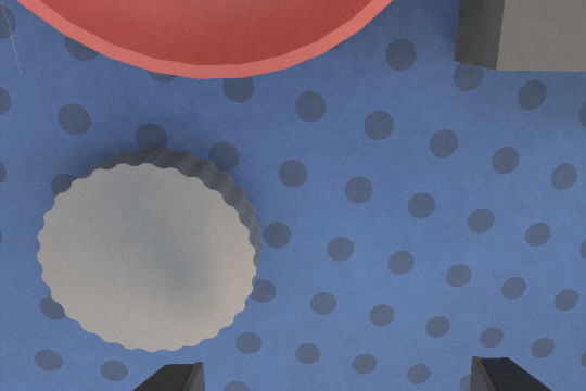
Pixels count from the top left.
[request] tool tip to the cap, distance please
Answer in mm. Format: JSON
[reply] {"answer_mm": 64}
[request] How far in front of the end effector tip, along its axis, is pixel (548,279) in mm? Format: JSON
[reply] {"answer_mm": 53}
[request] Pixel (443,335) closer than 40 mm to the fingertips? Format: JSON
[reply] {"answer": false}
[request] To reach pixel (419,205), how far do I go left or right, up or down, forward or back in mm? Format: JSON Use signs: + is left and down and forward.
[reply] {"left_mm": -27, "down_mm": -33, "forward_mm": 47}
[request] What left/right and up/down correction puts pixel (548,279) dead ahead of the jaws in mm? Format: JSON Positive means left and down.
[reply] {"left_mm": -75, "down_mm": -4}
